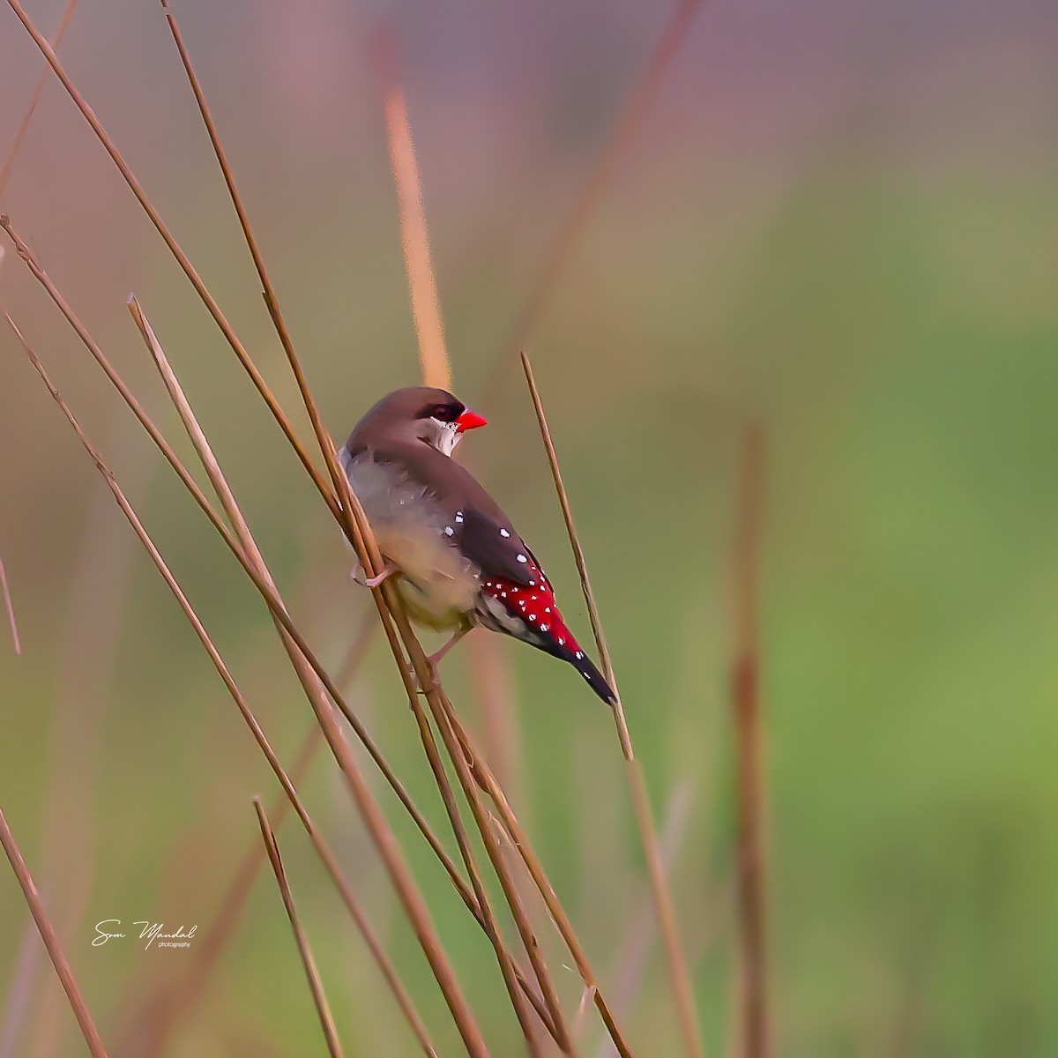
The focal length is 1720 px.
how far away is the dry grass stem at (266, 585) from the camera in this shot 37.2 centimeters
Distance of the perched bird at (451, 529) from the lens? 43.5 centimeters
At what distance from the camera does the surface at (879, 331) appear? 59.1 centimeters
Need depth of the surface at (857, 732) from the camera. 56.5 centimeters
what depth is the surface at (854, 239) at 59.5 centimeters
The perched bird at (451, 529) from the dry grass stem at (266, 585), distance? 7.4 centimeters
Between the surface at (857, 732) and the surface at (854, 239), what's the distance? 17.0 centimeters
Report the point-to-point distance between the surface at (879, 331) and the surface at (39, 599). 29.6 centimeters
